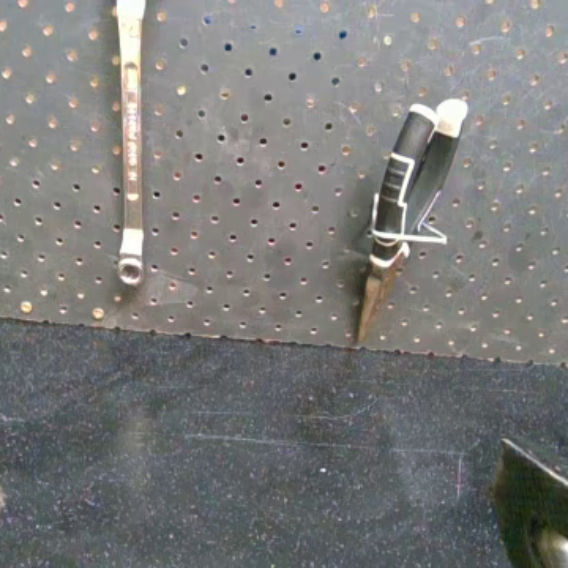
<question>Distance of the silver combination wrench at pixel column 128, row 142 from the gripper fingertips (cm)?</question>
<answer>25.8</answer>
